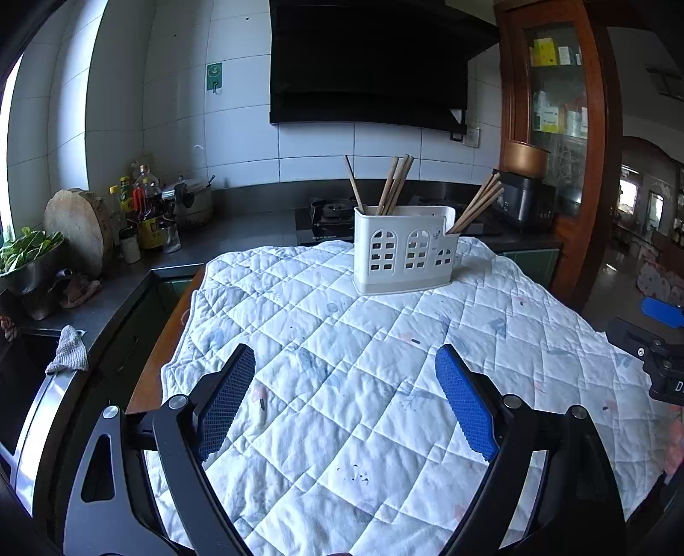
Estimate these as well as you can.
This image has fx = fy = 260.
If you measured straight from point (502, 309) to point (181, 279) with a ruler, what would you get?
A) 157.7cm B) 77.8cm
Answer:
B
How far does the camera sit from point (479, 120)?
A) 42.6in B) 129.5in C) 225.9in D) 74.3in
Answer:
A
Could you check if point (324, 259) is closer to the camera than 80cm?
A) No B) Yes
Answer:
B
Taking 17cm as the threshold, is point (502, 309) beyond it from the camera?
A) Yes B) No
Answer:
A
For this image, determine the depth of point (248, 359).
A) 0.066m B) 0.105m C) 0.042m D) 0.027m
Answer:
B
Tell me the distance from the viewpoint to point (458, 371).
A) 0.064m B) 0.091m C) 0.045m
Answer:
B
